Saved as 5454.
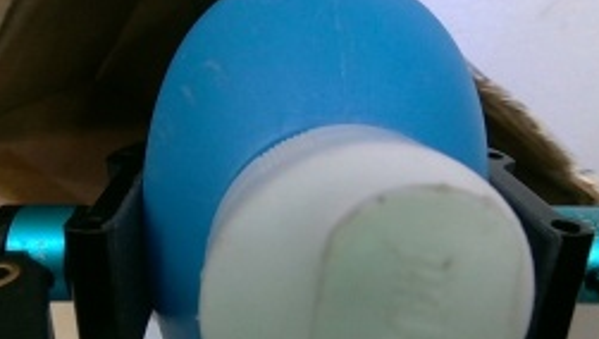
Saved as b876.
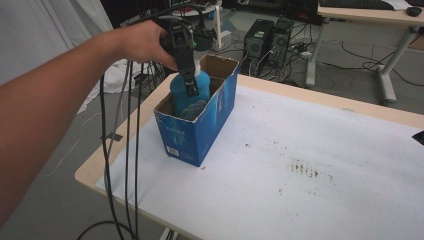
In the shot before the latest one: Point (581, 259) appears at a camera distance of 8.3 centimetres.
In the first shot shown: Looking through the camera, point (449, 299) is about 6.2 centimetres away.
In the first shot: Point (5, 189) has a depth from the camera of 12.7 centimetres.
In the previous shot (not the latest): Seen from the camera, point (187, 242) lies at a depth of 8.5 centimetres.
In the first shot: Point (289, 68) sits 8.3 centimetres from the camera.
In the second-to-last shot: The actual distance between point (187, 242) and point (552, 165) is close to 8.9 centimetres.
